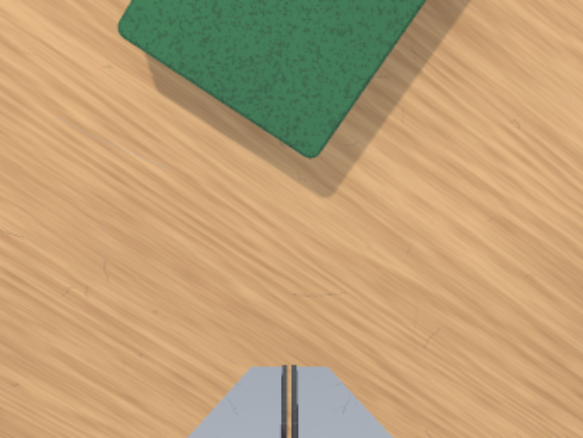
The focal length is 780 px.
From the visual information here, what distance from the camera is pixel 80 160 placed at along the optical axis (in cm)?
24.4

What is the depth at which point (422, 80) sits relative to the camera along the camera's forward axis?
0.785 ft

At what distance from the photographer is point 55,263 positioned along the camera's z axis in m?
0.254

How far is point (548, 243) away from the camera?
257mm

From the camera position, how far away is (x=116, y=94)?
0.238m

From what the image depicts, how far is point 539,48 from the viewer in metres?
0.237

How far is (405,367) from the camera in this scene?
0.884 ft

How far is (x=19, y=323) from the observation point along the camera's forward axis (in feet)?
0.855
